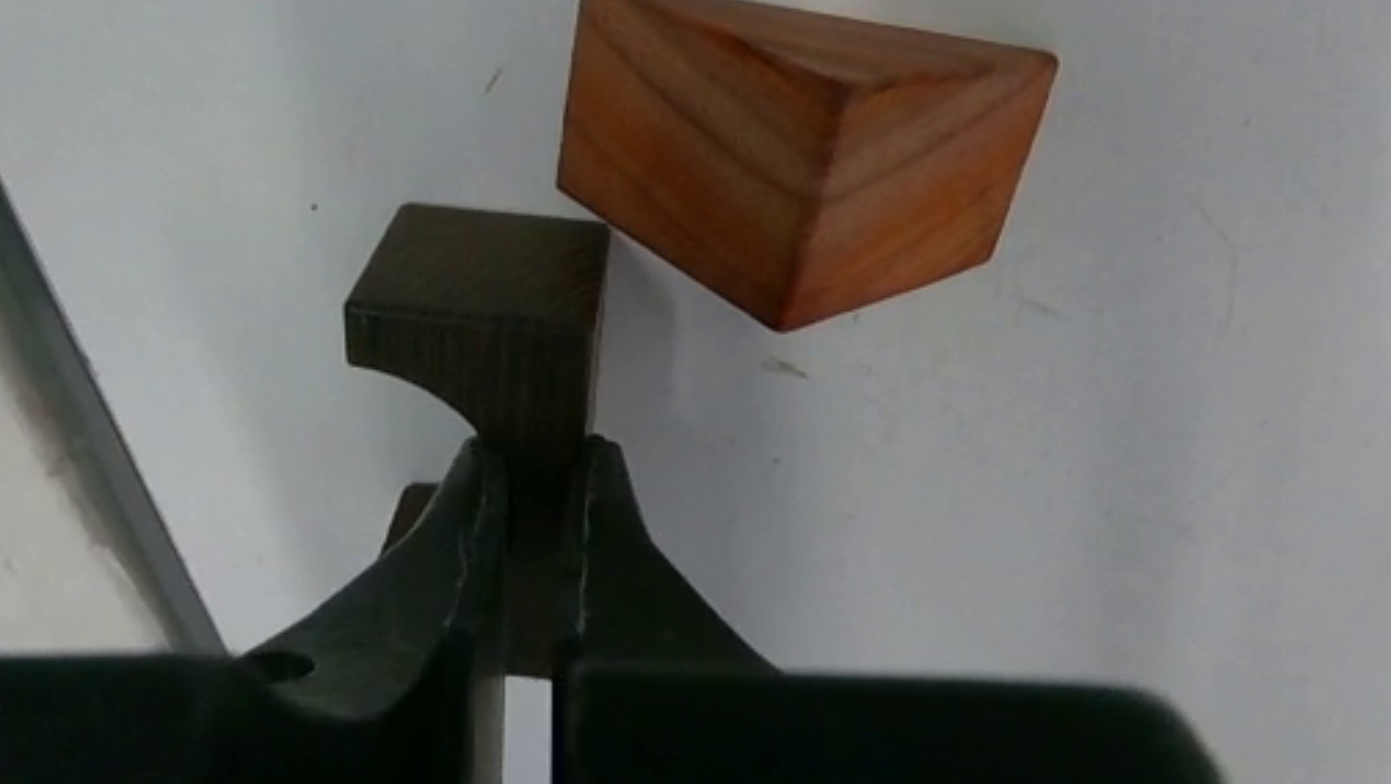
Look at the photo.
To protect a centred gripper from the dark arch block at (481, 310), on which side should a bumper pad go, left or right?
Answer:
Left
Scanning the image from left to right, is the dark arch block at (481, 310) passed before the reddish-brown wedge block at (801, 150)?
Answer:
Yes
